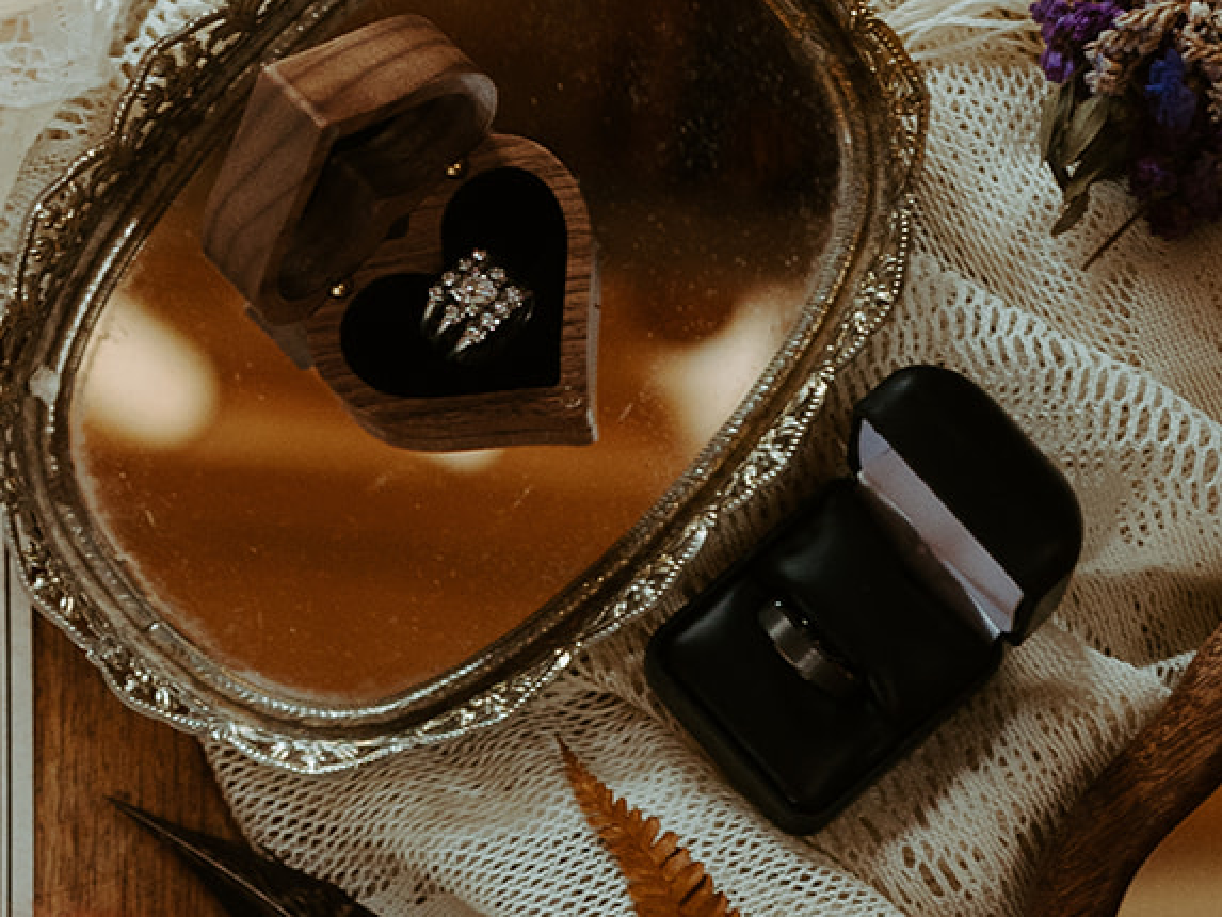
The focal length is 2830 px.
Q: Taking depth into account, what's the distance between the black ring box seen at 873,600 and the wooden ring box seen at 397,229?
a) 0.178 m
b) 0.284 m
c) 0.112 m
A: c
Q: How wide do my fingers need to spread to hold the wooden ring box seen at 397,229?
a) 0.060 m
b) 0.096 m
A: a
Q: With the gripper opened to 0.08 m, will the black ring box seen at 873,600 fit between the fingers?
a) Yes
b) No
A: a
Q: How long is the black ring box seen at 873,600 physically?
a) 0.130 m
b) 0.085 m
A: b
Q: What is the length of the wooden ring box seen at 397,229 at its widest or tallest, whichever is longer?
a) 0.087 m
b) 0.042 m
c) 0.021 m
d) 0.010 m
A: a
